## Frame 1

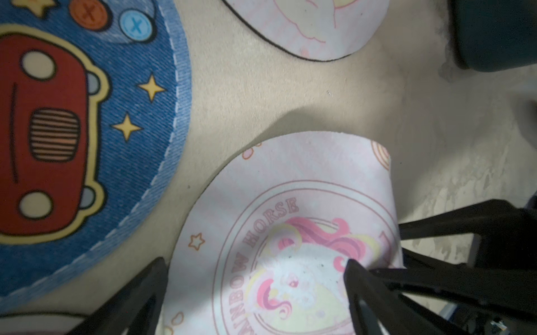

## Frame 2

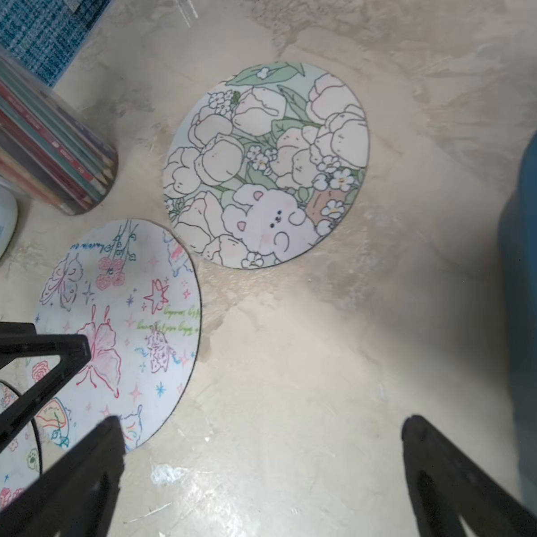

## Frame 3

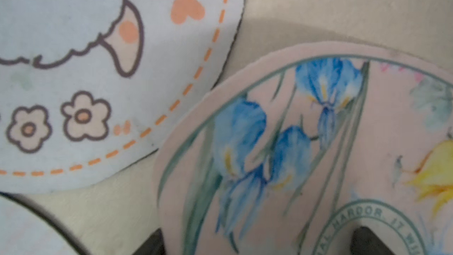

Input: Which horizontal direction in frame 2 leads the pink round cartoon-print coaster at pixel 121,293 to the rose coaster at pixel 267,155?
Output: right
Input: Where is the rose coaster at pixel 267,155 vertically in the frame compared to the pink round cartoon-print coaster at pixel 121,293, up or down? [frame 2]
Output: up
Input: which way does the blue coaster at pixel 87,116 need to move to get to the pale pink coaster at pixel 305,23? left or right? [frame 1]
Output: right
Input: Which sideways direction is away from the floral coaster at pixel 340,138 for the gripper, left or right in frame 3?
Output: left
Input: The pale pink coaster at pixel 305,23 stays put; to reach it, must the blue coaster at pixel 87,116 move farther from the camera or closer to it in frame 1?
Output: farther
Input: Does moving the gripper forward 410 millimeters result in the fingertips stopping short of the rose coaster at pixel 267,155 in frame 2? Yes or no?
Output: no
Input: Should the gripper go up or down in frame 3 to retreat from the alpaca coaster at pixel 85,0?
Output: down
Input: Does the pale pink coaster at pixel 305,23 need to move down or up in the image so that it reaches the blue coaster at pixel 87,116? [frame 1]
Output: down
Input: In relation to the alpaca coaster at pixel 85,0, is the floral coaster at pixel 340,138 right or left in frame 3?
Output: right
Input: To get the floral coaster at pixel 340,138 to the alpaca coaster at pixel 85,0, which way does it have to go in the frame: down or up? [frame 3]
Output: up
